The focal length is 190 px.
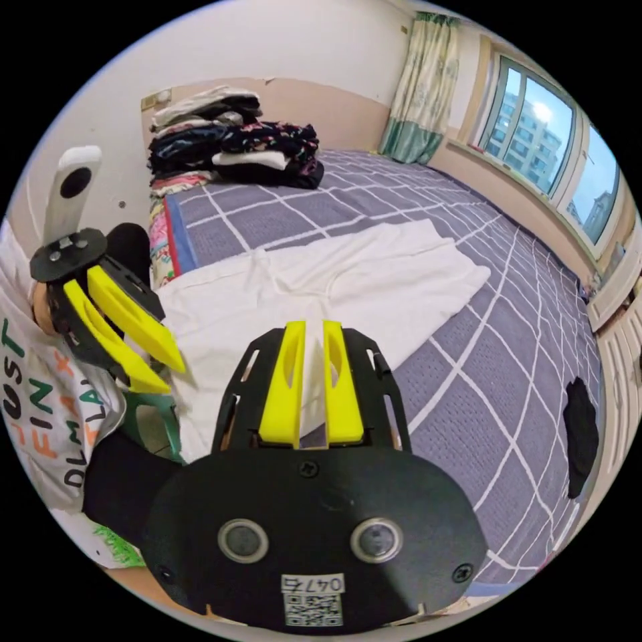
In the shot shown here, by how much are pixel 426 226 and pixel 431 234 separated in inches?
2.03

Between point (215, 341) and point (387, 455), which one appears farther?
point (215, 341)

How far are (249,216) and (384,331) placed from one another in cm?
50.5

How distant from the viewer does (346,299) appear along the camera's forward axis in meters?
0.347

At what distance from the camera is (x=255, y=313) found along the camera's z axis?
29.6 cm

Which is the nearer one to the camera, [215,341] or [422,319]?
[215,341]

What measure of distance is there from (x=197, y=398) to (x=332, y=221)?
1.844 feet

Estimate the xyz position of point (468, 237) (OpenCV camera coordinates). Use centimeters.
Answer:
(69.3, -40.9, 67.5)

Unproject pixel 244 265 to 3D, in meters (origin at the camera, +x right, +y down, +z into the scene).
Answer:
(-0.160, -0.118, 0.353)

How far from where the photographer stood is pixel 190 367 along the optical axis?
0.231m

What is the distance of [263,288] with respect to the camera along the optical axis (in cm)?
32.7

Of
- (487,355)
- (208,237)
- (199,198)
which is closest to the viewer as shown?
(487,355)

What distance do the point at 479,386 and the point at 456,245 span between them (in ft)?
1.882

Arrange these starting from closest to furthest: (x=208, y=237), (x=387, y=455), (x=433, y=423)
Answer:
(x=387, y=455)
(x=433, y=423)
(x=208, y=237)

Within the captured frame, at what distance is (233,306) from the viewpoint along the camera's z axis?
0.300 meters

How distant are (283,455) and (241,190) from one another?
860 mm

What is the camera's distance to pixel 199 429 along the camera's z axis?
0.202 meters

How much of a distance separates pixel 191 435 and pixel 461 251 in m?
0.932

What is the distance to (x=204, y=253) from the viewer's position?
0.384 metres

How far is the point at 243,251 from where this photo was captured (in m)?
0.402

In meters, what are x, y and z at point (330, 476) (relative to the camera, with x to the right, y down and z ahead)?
(0.002, 0.043, 0.043)

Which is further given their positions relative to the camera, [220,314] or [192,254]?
[192,254]

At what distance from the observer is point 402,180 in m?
1.009
